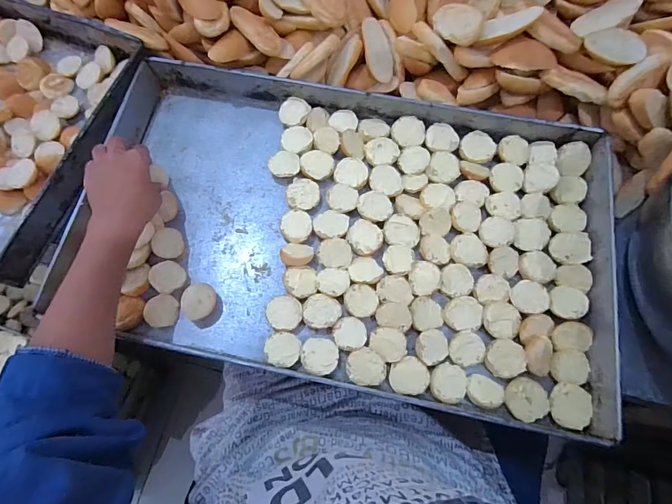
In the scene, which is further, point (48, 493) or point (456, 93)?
point (456, 93)

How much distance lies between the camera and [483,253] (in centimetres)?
47.5

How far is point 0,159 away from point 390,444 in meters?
0.62

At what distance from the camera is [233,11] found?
49.9 centimetres

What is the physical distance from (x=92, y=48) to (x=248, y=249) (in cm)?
39.3

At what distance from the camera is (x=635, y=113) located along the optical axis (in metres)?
0.47

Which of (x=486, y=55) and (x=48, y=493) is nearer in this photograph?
(x=48, y=493)

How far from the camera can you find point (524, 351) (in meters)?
0.43

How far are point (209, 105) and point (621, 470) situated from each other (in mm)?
956

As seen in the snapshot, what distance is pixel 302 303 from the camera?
454 mm

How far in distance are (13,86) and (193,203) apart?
32.5cm

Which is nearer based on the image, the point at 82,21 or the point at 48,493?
the point at 48,493

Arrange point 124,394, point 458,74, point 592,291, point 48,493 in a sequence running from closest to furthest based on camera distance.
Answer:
1. point 48,493
2. point 592,291
3. point 458,74
4. point 124,394

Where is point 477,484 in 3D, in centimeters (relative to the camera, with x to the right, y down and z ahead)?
(14.1, 23.4, 39.5)

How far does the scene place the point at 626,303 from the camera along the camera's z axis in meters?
0.47

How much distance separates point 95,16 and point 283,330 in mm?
502

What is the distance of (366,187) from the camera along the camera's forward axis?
1.664 feet

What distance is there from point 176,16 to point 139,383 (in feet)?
2.20

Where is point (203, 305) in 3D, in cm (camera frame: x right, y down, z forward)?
(-15.5, 6.2, 44.5)

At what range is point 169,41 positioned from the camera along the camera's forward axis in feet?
1.72

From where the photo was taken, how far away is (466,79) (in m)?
0.51

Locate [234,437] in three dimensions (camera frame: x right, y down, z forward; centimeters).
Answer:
(-12.2, 22.3, 46.0)

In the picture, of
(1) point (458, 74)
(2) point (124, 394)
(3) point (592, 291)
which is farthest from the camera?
(2) point (124, 394)
